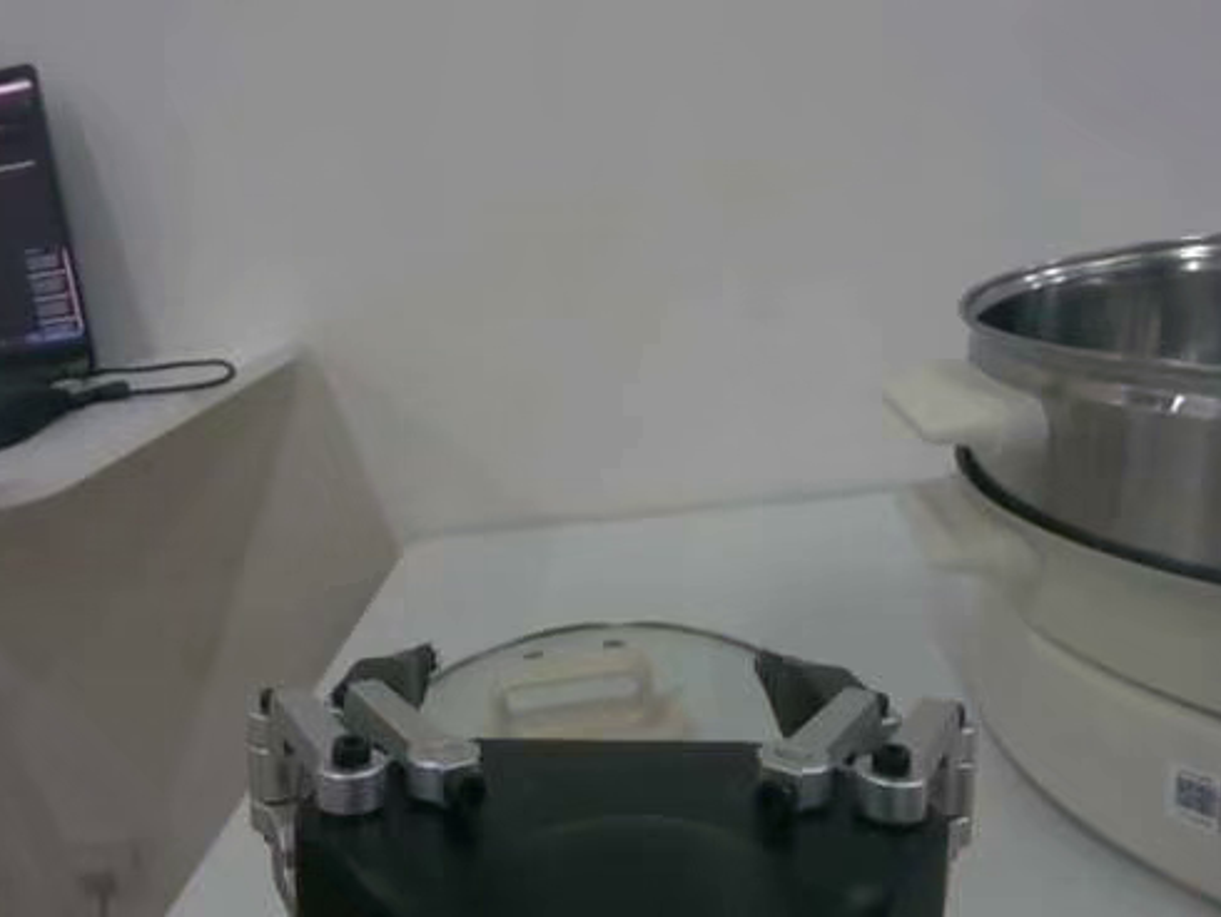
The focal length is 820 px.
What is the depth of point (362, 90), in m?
0.659
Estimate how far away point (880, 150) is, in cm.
62.7
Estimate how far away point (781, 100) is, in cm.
62.5
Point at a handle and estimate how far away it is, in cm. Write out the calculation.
Location: (958, 409)
Edge pixels: (885, 391), (1044, 419)
Apparent span = sqrt((1044 - 885)^2 + (419 - 391)^2) = 161 px
Physical span ≈ 6.9 cm
Depth = focal length * physical span / apparent span = 820 * 6.9 / 161 = 35.1 cm
